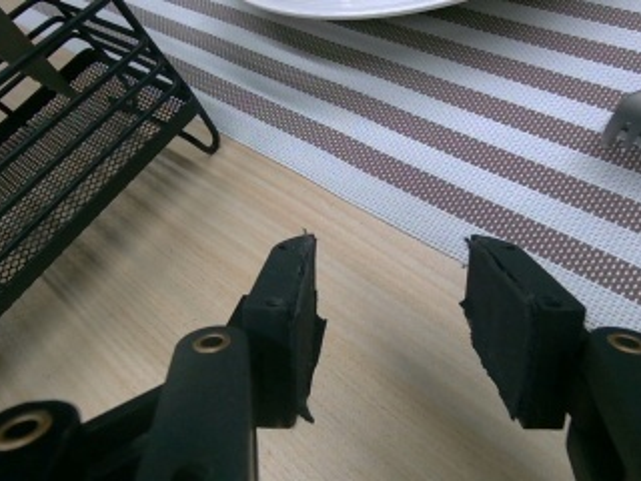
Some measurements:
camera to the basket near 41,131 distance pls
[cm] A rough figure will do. It's 14 cm away.
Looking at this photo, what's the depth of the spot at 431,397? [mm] About 127 mm from the camera.
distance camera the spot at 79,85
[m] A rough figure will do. It's roughly 0.21 m from the lens.
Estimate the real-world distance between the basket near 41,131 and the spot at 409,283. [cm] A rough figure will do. That's roughly 13 cm.
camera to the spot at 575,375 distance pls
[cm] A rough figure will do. Its depth is about 7 cm.
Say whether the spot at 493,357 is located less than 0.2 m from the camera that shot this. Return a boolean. True
